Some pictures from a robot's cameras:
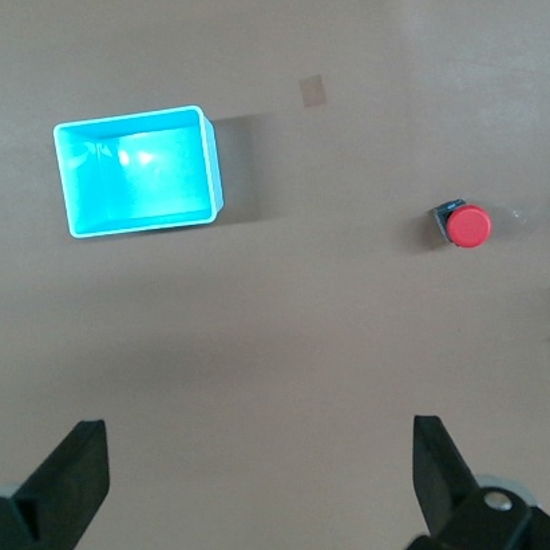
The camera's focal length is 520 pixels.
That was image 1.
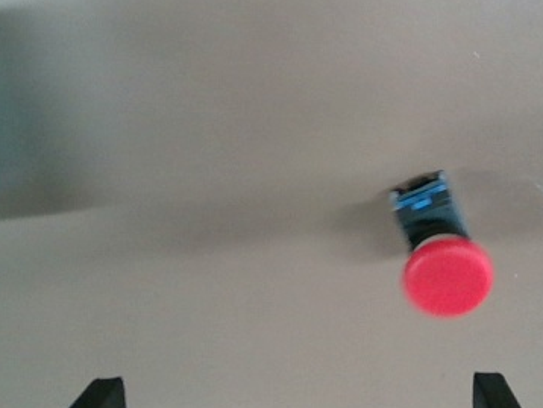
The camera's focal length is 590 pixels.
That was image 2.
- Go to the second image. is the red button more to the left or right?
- right
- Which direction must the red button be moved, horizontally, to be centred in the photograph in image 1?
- left
